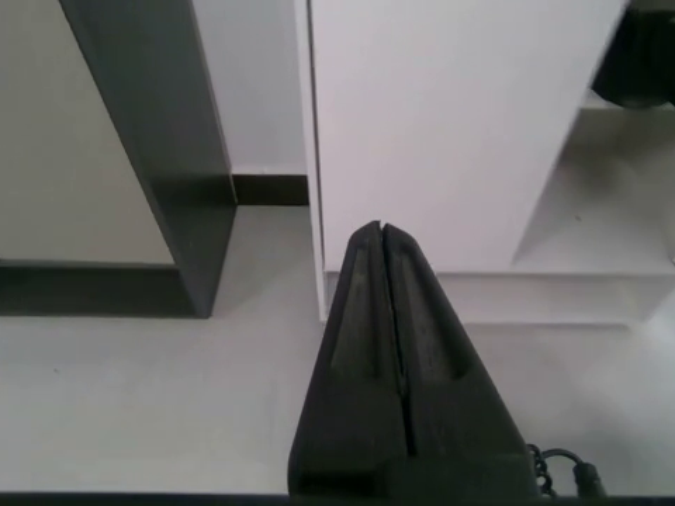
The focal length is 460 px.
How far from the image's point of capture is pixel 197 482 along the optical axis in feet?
1.571

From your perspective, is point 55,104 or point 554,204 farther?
point 554,204

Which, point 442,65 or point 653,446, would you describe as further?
point 653,446

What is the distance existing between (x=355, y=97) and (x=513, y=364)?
38.8 centimetres

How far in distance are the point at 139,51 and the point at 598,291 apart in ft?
1.937

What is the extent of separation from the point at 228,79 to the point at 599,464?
2.058 feet

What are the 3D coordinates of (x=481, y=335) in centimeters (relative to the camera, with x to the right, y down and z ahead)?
(18.6, 10.7, 59.2)

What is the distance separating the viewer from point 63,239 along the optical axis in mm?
478

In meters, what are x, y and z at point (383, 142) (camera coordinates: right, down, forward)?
(0.037, -0.092, 0.383)

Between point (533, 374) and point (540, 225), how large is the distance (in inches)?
7.16

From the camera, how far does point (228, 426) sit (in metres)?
0.515

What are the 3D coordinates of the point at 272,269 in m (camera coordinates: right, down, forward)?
(-0.095, 0.023, 0.655)

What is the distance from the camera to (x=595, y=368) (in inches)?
21.72

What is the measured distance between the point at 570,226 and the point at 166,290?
0.499 m

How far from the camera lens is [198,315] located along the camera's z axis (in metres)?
0.584

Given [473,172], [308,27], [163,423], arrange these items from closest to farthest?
[308,27] → [473,172] → [163,423]

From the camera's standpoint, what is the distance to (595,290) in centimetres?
59.0

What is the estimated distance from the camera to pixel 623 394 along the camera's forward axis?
530 millimetres

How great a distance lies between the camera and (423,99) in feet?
1.153

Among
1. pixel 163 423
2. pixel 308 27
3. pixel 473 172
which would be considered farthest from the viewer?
pixel 163 423

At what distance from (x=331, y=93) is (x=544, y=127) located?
0.565 feet

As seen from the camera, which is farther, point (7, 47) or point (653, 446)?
point (653, 446)

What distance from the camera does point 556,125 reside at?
36.2 cm
